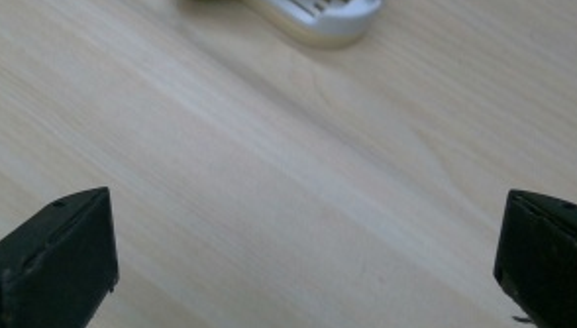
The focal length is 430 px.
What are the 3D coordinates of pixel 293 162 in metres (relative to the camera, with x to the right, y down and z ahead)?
(0.002, -0.001, 0.225)

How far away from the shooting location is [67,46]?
0.227m

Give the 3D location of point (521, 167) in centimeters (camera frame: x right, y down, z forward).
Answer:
(13.6, 0.2, 25.5)

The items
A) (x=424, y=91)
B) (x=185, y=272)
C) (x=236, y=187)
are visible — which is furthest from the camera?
(x=424, y=91)

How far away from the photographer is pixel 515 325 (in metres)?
0.212

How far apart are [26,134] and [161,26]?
0.095m

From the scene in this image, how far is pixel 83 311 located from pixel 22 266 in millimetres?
20

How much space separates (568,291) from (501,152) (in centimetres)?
20.0

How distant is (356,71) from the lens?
0.849 feet

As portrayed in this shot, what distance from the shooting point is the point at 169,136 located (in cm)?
21.7

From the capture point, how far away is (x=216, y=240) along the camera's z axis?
7.87 inches

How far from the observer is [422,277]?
0.698 ft

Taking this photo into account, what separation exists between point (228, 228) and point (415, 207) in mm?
100

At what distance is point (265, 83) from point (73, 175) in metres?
0.112

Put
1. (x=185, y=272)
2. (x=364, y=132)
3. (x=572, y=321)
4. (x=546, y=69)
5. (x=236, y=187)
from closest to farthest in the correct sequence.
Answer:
(x=572, y=321) → (x=185, y=272) → (x=236, y=187) → (x=364, y=132) → (x=546, y=69)

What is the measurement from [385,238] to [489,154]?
0.089 m

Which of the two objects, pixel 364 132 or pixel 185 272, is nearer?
pixel 185 272

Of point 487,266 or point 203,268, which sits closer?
point 203,268

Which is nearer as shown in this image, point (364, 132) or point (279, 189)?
point (279, 189)

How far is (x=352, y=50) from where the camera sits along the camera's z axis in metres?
0.265

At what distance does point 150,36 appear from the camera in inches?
9.45

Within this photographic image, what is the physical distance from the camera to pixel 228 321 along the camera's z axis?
0.609ft

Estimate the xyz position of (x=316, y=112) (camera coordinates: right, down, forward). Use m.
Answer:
(0.016, -0.028, 0.241)
